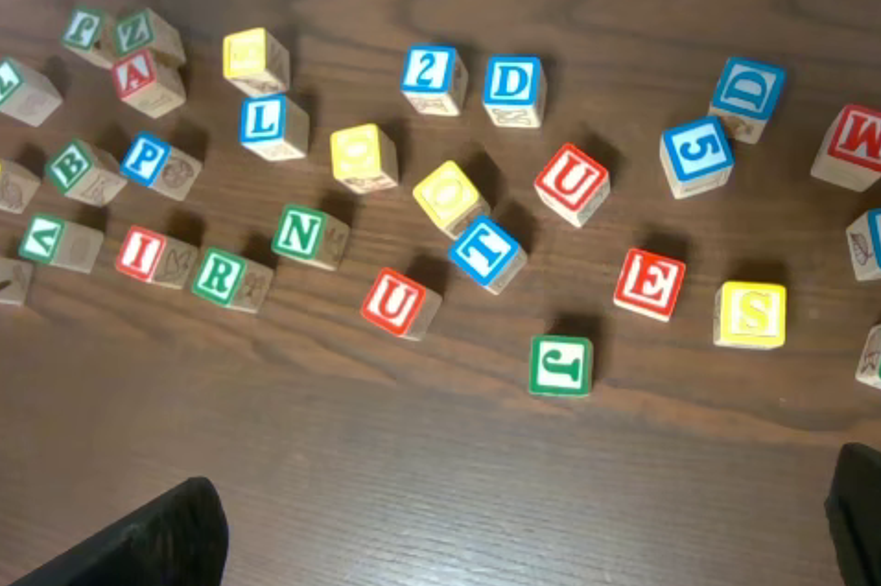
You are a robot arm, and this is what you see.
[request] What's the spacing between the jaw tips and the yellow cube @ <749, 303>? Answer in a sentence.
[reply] Right now, the yellow cube @ <749, 303> is 0.234 meters from the gripper tips.
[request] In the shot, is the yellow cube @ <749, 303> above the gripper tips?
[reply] Yep.
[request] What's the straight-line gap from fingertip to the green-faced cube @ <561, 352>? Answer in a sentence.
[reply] The distance separating the green-faced cube @ <561, 352> from the fingertips is 0.217 meters.
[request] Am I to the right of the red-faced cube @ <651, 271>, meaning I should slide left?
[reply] Nope.
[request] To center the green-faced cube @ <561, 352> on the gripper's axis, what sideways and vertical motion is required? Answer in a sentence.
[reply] In the gripper's frame, pointing the fingers straight at the green-faced cube @ <561, 352> calls for a shift of 0.026 meters to the right and 0.085 meters down.
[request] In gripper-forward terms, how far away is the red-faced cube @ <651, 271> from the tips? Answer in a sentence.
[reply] Ignoring sideways offset, the red-faced cube @ <651, 271> is ahead of the fingertips along the tool axis by 0.213 meters.
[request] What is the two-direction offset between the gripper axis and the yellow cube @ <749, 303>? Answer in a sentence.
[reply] To center the yellow cube @ <749, 303> on the tool axis, the gripper moves 0.118 meters to the right and 0.055 meters down.
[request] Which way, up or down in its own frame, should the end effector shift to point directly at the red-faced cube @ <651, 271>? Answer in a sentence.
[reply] To aim directly at the red-faced cube @ <651, 271>, the end effector must shift, in its own frame, down.
